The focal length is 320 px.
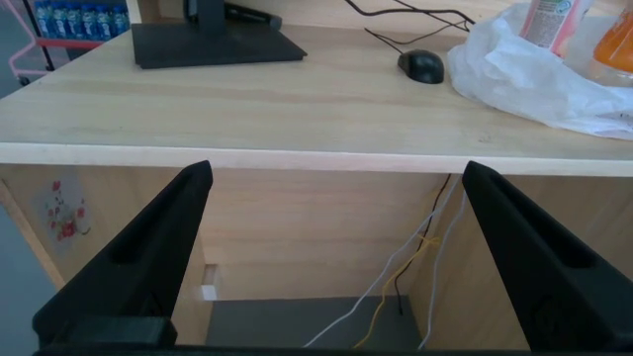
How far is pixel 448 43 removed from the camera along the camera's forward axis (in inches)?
24.34

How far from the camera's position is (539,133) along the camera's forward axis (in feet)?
1.101

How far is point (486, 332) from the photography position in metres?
0.801

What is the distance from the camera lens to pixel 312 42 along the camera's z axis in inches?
21.91

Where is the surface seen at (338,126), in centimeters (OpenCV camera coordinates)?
(2.1, -5.8, 31.3)

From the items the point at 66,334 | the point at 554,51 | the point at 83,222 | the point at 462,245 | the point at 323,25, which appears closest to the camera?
the point at 66,334

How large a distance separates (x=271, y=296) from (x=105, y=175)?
85.7 centimetres

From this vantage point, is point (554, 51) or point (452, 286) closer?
point (554, 51)

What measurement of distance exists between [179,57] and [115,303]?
1.338 ft

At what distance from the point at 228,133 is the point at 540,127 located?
328 mm

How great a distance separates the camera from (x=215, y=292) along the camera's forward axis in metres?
1.055

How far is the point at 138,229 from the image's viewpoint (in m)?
0.090

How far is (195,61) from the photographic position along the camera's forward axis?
40.9 cm

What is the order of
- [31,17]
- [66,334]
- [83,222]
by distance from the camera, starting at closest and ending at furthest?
[66,334] < [83,222] < [31,17]

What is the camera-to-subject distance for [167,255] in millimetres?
90

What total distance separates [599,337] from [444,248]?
3.192 ft

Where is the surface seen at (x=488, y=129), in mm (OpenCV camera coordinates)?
(179, -60, 338)

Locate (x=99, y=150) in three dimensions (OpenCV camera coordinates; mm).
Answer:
(-171, -28, 254)

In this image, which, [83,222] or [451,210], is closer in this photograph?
[83,222]

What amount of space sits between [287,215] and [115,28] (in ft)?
3.758

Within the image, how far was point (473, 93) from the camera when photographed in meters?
0.390

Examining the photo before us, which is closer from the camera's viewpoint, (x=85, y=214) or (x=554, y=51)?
(x=554, y=51)

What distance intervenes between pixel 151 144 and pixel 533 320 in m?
0.265
